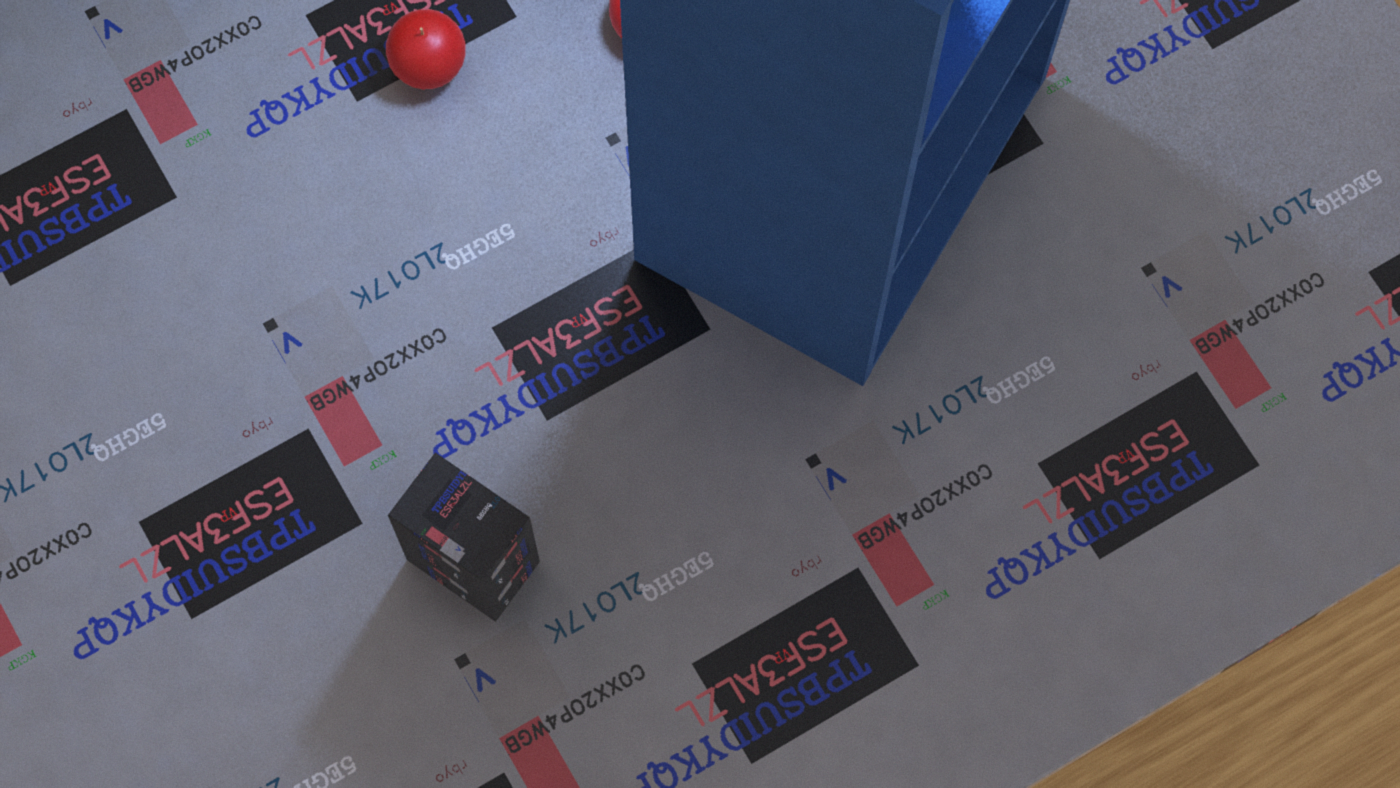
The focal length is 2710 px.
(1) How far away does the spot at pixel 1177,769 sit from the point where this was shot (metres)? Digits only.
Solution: 2.99
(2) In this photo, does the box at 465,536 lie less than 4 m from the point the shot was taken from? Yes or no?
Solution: yes
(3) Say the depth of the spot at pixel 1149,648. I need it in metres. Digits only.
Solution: 2.20
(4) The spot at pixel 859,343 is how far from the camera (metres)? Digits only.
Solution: 2.17
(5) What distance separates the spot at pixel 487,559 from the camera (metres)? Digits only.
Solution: 2.06
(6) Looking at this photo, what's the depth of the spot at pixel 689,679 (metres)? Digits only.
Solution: 2.19
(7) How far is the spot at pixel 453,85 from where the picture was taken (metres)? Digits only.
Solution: 2.34
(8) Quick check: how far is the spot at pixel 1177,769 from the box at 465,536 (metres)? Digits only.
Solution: 1.20
